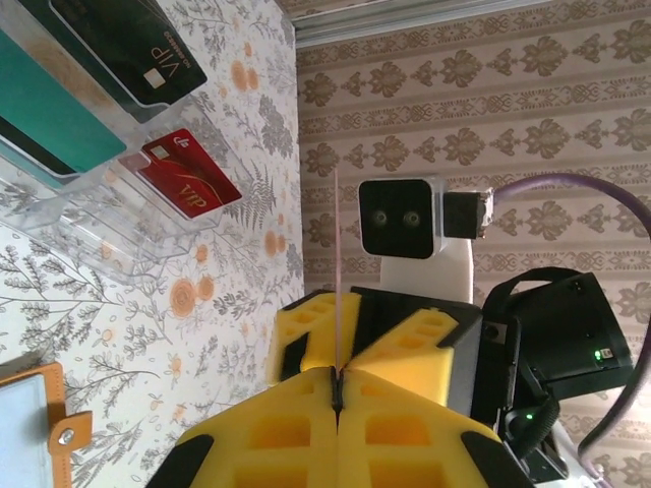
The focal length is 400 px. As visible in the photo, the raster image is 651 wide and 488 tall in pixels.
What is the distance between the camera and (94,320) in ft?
0.989

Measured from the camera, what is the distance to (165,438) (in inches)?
14.59

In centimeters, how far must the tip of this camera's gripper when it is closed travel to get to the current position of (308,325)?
6.6

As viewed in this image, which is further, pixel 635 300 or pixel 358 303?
pixel 635 300

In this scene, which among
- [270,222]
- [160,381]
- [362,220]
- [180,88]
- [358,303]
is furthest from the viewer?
[270,222]

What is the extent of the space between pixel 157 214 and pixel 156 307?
87 mm

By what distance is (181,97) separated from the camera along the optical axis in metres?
0.260

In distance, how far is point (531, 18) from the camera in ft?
2.222

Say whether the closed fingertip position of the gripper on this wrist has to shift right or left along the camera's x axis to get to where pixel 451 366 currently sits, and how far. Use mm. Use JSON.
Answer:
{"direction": "right", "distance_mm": 39}

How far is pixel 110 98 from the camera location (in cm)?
23.6

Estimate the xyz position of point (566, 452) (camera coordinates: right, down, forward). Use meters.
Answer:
(0.172, 0.151, 0.284)

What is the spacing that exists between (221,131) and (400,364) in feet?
1.381

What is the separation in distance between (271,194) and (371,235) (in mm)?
423

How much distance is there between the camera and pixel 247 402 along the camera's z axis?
73mm

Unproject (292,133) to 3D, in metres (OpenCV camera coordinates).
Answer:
(-0.065, -0.197, 0.704)

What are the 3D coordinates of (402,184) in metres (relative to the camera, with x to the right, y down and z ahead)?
(0.036, -0.029, 0.193)

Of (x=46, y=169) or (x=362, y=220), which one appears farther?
(x=46, y=169)

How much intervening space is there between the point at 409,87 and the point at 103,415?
0.692 metres

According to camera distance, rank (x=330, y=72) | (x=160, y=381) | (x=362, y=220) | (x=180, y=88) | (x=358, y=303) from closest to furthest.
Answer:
(x=358, y=303)
(x=362, y=220)
(x=180, y=88)
(x=160, y=381)
(x=330, y=72)

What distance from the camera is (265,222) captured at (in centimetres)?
59.3

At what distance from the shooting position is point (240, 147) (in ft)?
1.721

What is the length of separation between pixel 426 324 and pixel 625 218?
2.139 ft

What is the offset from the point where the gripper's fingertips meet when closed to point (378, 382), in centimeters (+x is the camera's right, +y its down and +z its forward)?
(0.8, -0.6, -1.3)

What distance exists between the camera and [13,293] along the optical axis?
9.69 inches

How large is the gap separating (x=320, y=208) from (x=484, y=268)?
328 mm

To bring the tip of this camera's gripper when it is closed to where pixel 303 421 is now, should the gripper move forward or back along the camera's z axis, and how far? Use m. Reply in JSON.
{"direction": "back", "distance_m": 0.026}

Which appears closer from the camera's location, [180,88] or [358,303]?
[358,303]
